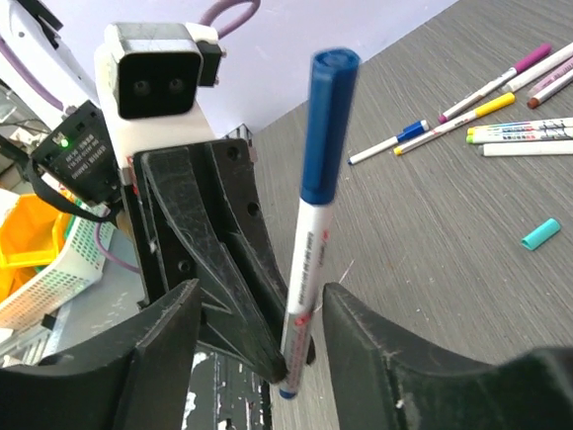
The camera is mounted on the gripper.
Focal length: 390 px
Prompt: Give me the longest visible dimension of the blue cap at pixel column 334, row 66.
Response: 1.7 inches

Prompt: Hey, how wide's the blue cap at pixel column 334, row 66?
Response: 0.4 inches

